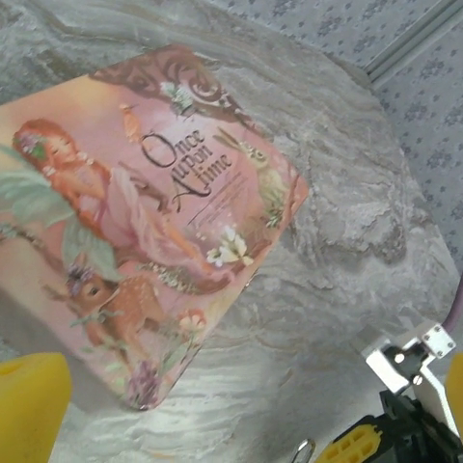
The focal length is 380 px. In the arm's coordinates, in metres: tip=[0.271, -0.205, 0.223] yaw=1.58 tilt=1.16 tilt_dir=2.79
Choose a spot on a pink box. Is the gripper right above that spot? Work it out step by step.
Pink box: pixel (132, 222)
Going straight down, the gripper lands at: (88, 417)
Error right in the picture: about 0.000 m
Error up in the picture: about 0.107 m
Picture right, in the arm's axes = (cos(yaw), sin(yaw)) = (cos(1.58), sin(1.58)) = (-0.009, 1.000)
Picture up, in the arm's axes = (-sin(yaw), cos(yaw)) = (-1.000, -0.009)
Move = error right * picture right + error up * picture up = 0.000 * (-0.009, 1.000) + 0.107 * (-1.000, -0.009) = (-0.107, -0.001) m
Goal = tip + move = (0.271, -0.205) + (-0.107, -0.001) = (0.164, -0.206) m
Distance to move = sqrt((-0.107)^2 + (-0.001)^2) = 0.107 m
Lined up (within 0.02 m)? 0.107 >= 0.02, so no
